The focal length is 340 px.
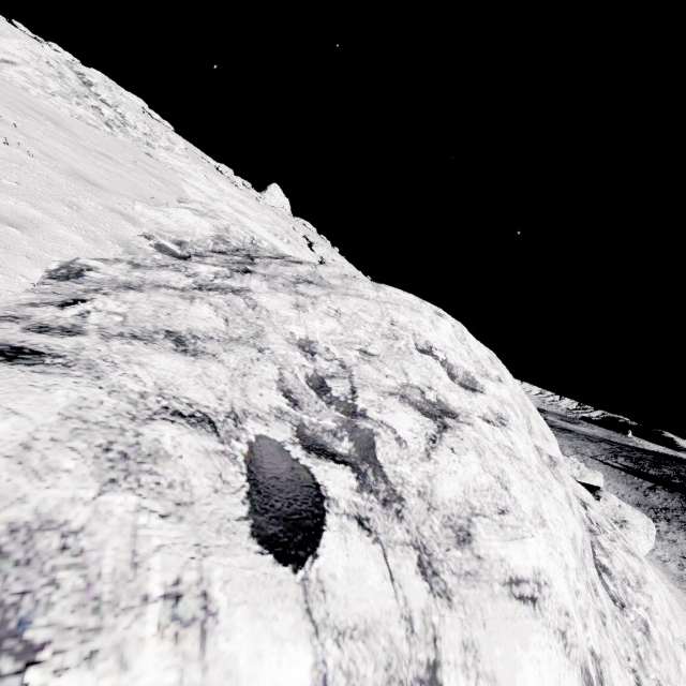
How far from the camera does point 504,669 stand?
2582 mm

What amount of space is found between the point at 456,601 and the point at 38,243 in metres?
5.21

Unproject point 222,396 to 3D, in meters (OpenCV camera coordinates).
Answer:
(-1.00, 0.44, 2.86)

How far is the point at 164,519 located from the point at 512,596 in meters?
2.96

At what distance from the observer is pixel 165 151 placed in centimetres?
1430

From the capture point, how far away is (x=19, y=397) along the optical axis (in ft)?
6.06

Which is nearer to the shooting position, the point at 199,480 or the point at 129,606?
the point at 129,606

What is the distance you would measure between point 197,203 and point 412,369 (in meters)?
8.26

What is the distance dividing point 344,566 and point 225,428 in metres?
1.28

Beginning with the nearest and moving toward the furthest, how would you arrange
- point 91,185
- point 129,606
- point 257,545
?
point 129,606 < point 257,545 < point 91,185

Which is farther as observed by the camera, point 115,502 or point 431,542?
point 431,542

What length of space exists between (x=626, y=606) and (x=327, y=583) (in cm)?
756

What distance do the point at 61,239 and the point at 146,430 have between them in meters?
3.24

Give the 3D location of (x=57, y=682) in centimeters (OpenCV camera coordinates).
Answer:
(-101, 119, 121)

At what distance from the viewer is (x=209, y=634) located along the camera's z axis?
1547 millimetres

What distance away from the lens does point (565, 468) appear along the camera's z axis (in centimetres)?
637

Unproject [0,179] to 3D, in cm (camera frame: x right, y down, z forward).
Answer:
(-408, -195, 408)

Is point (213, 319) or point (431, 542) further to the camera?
point (213, 319)

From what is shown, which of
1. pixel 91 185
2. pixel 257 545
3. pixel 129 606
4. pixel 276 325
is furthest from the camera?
pixel 91 185

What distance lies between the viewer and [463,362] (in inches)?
225

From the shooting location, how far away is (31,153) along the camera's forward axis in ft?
18.1

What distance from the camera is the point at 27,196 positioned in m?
4.20

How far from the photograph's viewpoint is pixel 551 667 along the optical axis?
9.45ft
